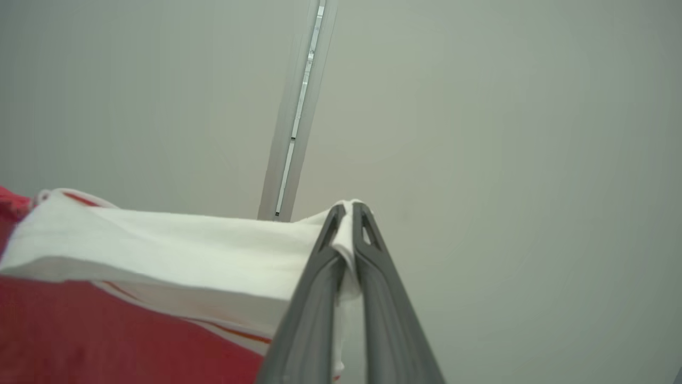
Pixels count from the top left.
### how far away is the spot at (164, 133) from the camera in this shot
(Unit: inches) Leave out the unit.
25.3

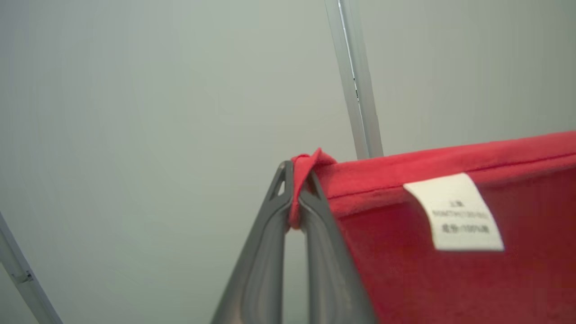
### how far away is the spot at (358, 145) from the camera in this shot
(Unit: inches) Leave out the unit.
23.1

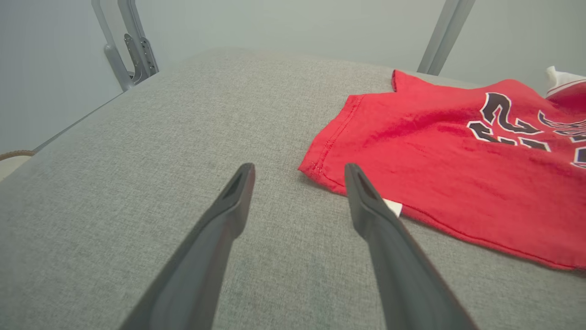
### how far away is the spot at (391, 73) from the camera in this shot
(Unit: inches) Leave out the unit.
14.2

